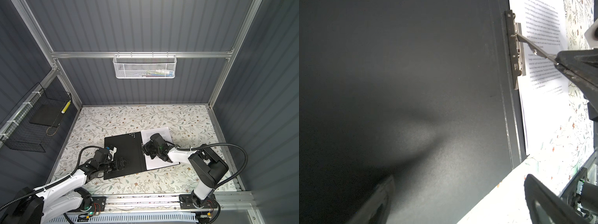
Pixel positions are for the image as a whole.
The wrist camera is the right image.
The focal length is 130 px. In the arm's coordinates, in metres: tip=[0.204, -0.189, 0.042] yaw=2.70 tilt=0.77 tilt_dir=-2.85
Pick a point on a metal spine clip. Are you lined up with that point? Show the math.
Metal spine clip: at (517, 56)
Going straight down, the gripper lands at: (438, 168)
Error right in the picture ≈ 0.115 m
Error up in the picture ≈ 0.116 m
Picture right, in the arm's axes = (cos(yaw), sin(yaw)) = (cos(2.70), sin(2.70)) = (-0.904, 0.427)
Picture up, in the arm's axes = (-sin(yaw), cos(yaw)) = (-0.427, -0.904)
Move = error right × picture right + error up × picture up = 0.115 × (-0.904, 0.427) + 0.116 × (-0.427, -0.904) = (-0.153, -0.056) m
New position = tip + move = (0.204, -0.189) + (-0.153, -0.056) = (0.051, -0.245) m
Length of the move = √((-0.153)² + (-0.056)²) = 0.163 m
Lined up (within 0.02 m)? 0.163 ≥ 0.02, so no
